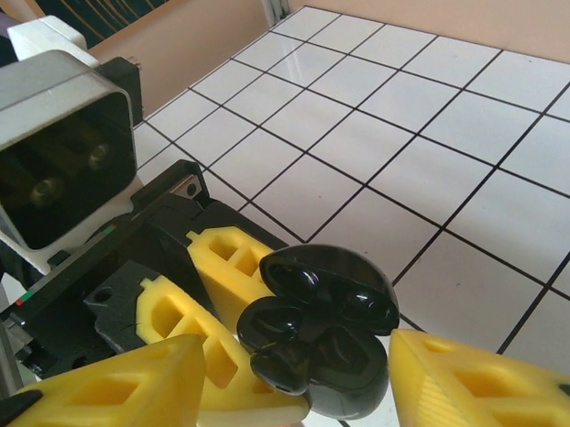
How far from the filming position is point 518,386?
6.3 centimetres

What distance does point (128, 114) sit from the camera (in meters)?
0.104

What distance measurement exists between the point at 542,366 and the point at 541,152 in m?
0.230

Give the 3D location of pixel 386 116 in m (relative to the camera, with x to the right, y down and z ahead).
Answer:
(0.135, -0.129, 0.481)

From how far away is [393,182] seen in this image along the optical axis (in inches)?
16.26

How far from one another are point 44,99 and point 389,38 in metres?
0.607

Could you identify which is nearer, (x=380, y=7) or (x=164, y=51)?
(x=380, y=7)

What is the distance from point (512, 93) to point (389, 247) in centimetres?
26.9

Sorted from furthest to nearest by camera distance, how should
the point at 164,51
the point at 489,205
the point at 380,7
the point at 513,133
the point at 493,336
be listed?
1. the point at 164,51
2. the point at 380,7
3. the point at 513,133
4. the point at 489,205
5. the point at 493,336

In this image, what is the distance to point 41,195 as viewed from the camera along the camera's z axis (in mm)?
93

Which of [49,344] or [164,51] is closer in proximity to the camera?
[49,344]

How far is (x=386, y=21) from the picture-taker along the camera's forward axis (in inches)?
24.25

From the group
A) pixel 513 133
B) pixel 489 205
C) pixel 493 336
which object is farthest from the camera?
pixel 513 133

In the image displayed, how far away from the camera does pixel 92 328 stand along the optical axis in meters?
0.132

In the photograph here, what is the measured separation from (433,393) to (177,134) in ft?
1.880

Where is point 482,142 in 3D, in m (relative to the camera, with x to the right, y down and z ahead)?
(0.228, -0.082, 0.416)

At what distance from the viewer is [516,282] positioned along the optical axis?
31.4cm

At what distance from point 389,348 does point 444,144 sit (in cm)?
39.3

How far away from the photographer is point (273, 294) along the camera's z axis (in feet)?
0.411

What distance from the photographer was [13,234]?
0.094 metres

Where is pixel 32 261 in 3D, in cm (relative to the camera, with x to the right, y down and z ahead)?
(-9.0, 1.7, 12.9)

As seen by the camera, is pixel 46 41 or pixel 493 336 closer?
pixel 46 41

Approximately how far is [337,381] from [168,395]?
0.047 meters
